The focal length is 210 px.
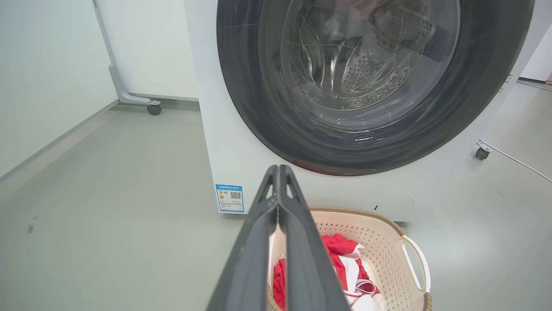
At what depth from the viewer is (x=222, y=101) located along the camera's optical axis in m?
0.398

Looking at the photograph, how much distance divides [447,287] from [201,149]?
0.944m

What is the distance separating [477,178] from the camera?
90.5cm

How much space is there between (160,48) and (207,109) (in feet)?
2.627

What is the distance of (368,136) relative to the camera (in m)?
0.443

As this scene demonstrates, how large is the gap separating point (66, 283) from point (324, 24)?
78.5 centimetres

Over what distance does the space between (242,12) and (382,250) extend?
56.0 centimetres

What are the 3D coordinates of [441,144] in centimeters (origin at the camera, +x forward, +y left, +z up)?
(43.3, -34.6, 4.3)

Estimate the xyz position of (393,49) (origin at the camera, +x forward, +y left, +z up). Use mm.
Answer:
(380, -216, 214)

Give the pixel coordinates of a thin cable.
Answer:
(518,162)

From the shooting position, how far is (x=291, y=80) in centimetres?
39.0

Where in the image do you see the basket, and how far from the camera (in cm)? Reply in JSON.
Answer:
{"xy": [379, 242], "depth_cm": 50.3}

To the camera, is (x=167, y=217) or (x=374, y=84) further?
(x=167, y=217)

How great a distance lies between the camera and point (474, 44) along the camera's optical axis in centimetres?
33.4

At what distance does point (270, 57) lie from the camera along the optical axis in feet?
1.152

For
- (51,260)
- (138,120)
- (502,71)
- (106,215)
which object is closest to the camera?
(502,71)

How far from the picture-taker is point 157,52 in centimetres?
96.0

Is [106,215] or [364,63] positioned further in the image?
[106,215]

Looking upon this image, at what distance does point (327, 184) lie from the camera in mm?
538
